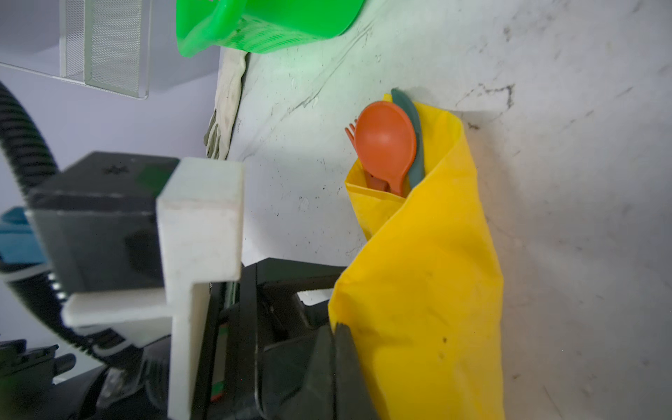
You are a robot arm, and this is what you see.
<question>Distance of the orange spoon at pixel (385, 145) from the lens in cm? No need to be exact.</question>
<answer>14 centimetres</answer>
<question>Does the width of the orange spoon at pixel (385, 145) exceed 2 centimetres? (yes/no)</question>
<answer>yes</answer>
